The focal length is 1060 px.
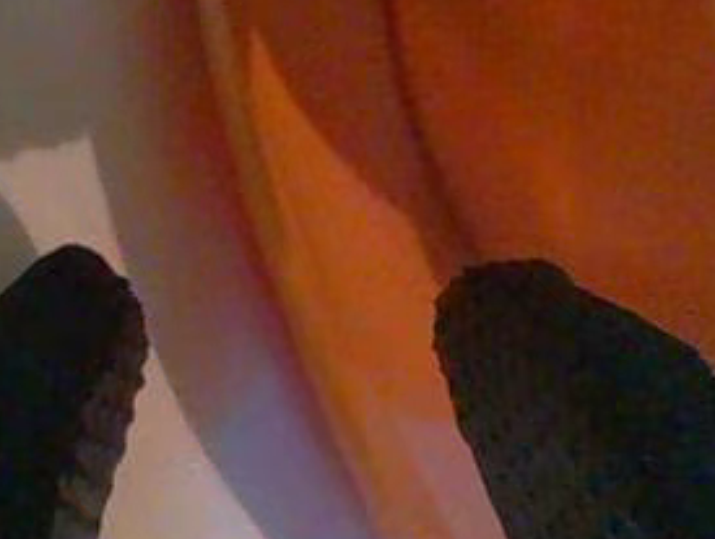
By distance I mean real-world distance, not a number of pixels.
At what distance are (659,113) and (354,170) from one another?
0.137 ft

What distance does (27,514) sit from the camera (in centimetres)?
6.6

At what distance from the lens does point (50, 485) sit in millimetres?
69

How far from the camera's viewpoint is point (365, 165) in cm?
15.2

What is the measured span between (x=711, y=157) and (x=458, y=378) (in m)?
0.040

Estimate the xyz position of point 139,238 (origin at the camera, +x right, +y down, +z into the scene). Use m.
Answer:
(-0.025, -0.004, 0.116)

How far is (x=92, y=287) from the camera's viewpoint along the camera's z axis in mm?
88

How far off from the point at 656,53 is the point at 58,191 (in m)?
0.070

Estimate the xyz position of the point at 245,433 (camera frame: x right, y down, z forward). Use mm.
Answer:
(-13, 19, 122)

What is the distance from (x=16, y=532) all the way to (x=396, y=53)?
0.379 feet

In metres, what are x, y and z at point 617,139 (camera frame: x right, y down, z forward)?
(0.031, -0.016, 0.131)

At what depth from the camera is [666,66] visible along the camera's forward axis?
0.406 ft

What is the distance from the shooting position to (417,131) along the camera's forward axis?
0.536ft

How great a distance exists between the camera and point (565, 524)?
0.267 ft

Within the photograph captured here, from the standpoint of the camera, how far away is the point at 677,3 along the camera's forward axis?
0.121m

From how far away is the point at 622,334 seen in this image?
8.5 centimetres
